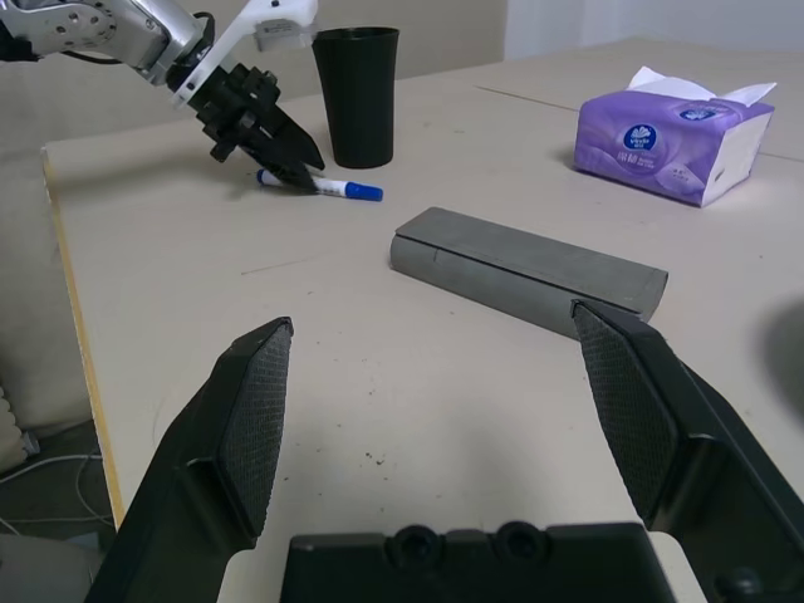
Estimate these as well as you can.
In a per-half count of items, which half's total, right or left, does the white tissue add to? right
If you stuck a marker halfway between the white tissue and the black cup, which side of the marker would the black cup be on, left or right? left
